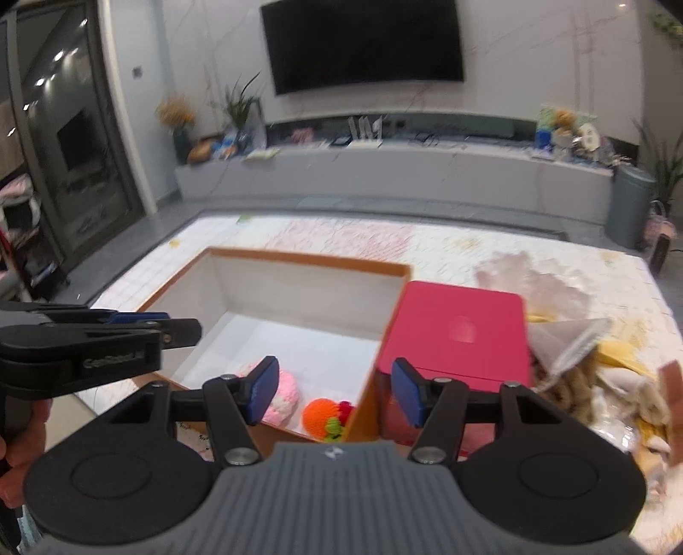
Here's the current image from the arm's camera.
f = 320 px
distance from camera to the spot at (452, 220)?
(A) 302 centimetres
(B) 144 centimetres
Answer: (B)
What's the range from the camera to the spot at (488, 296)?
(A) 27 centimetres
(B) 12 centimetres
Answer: (A)
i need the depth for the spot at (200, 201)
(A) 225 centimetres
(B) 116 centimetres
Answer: (A)
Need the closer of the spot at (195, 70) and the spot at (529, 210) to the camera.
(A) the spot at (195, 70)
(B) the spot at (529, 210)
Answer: (B)
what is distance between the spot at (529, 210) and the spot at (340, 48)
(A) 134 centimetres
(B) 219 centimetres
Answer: (A)
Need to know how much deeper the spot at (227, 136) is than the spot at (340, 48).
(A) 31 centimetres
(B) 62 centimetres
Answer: (B)
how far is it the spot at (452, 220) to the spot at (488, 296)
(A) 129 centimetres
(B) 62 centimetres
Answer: (A)
